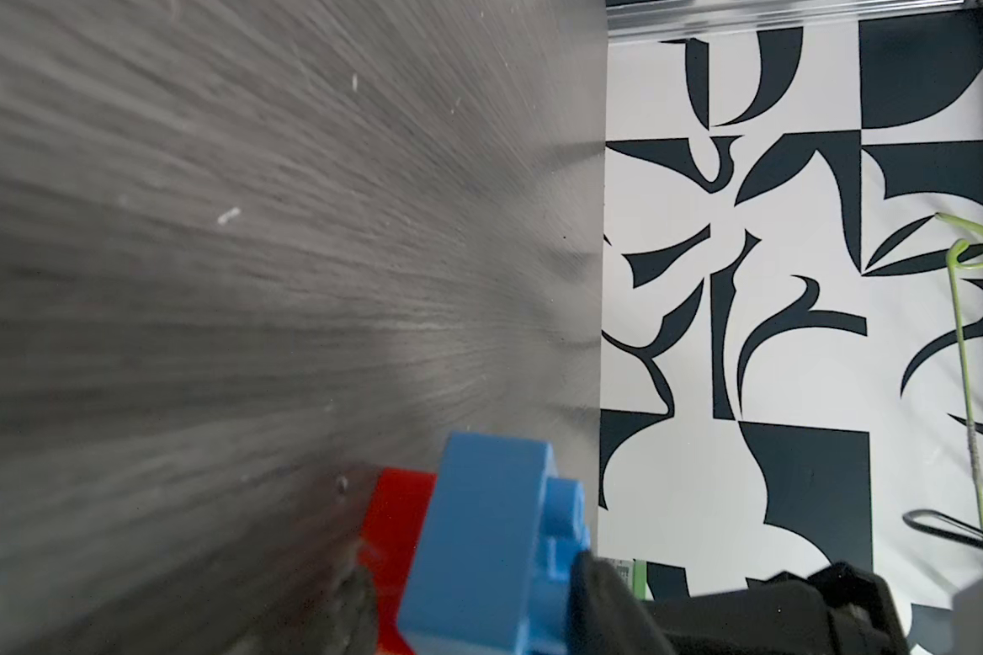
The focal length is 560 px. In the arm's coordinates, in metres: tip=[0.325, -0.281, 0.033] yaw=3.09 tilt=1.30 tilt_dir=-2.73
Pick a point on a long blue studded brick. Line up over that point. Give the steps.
Long blue studded brick: at (505, 524)
Spot straight below the gripper: (396, 583)
Offset right in the image ≈ -0.005 m (as if seen from straight overhead; perspective puts the point's pixel right of the landing spot)
Offset up in the image ≈ 0.015 m
Image right, in the arm's axes = (cos(yaw), sin(yaw)) = (cos(3.09), sin(3.09)) = (-0.999, 0.052)
Image up, in the arm's axes = (-sin(yaw), cos(yaw)) = (-0.052, -0.999)
Move = offset right · image right + offset up · image up = -0.005 · (-0.999, 0.052) + 0.015 · (-0.052, -0.999) = (0.004, -0.015) m
New position = tip + move = (0.325, -0.281) + (0.004, -0.015) = (0.329, -0.296) m
Distance to move = √(0.004² + (-0.015)²) = 0.016 m
Lined up before the move (within 0.02 m)? 0.016 < 0.02, so yes
